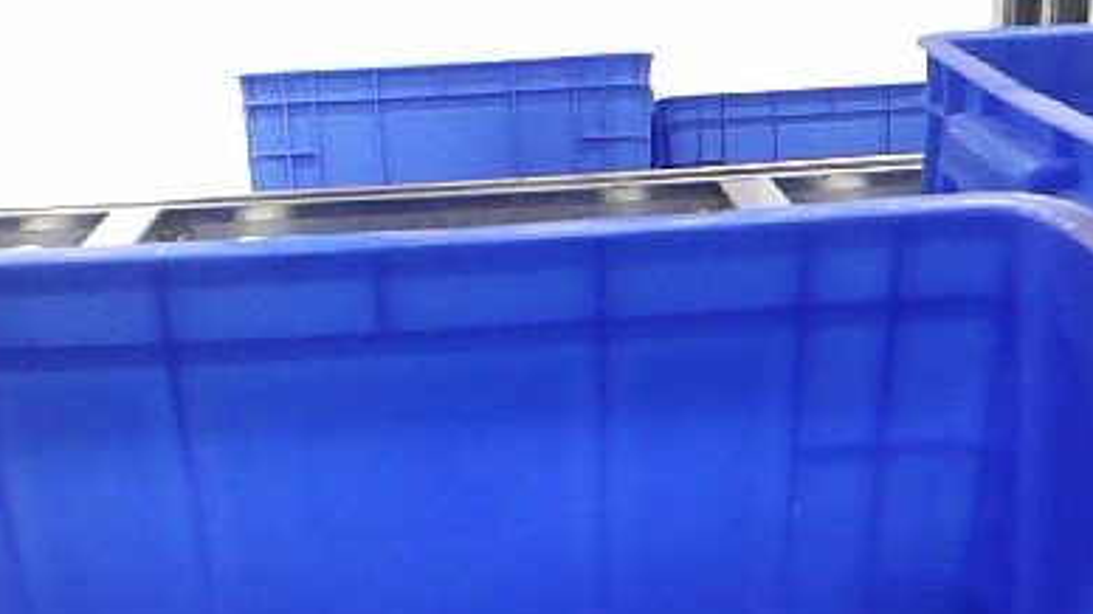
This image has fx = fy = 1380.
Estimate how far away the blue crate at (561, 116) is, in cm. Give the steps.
Actual size ≈ 42.7 cm
Edge pixels: (248, 133), (648, 111)
Apparent size = √((648 - 248)² + (133 - 111)²) = 401 px
Distance from the camera = focal length × actual size / apparent size = 1380 × 42.7 / 401 = 146.9 cm
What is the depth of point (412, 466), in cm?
46.5
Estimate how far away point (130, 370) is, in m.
0.451
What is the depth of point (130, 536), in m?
0.477
